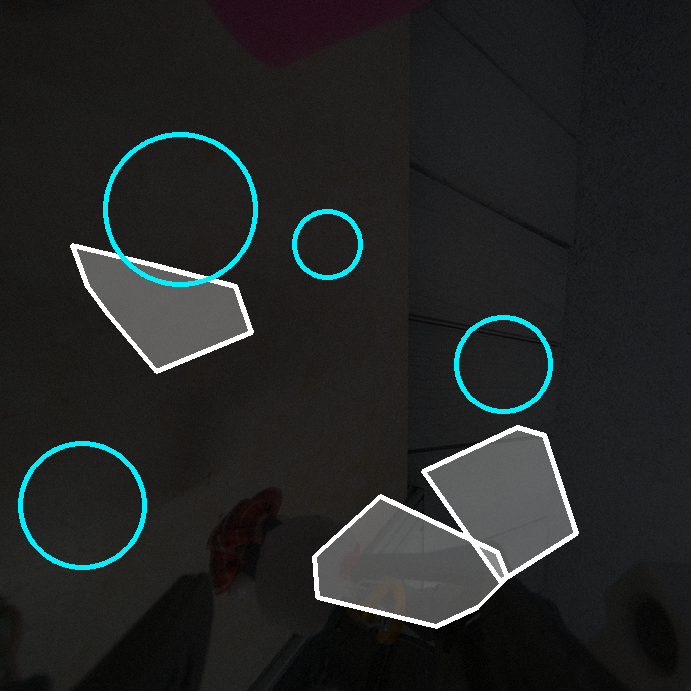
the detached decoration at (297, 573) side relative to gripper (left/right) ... Left.
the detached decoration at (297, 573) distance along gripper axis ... 6.5 cm.
